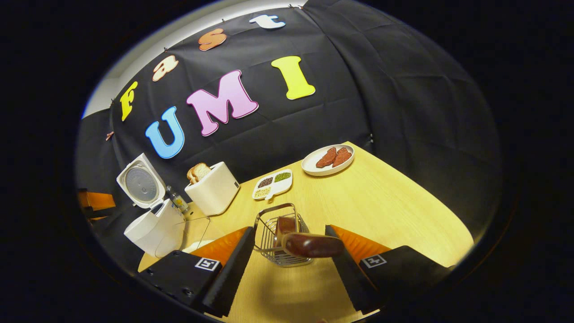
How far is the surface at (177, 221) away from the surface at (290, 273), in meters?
0.484m
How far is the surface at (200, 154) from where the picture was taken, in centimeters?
73.7cm
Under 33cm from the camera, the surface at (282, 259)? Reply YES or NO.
YES
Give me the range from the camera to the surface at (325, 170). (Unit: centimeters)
42.7cm
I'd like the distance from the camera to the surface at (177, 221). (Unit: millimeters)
401mm
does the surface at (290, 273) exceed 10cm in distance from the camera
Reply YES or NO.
YES
